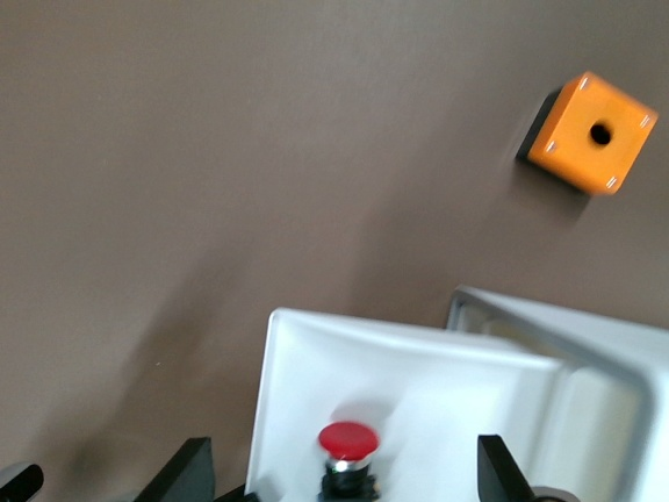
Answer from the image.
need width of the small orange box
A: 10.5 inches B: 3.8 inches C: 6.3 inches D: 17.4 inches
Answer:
B: 3.8 inches
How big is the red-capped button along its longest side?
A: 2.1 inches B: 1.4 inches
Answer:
B: 1.4 inches
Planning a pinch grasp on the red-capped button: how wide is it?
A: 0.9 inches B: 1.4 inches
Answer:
A: 0.9 inches
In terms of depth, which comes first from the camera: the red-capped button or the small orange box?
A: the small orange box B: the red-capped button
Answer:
B: the red-capped button
